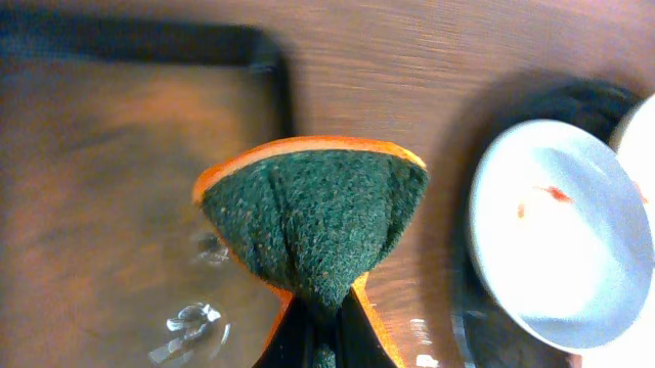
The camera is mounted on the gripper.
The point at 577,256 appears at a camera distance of 29.5 cm.
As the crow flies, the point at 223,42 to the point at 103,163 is 10.0 cm.
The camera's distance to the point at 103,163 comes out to 19.2 cm.
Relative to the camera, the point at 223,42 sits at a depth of 19.8 cm.
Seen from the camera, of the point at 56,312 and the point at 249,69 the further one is the point at 249,69.
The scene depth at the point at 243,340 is 20.8 cm.
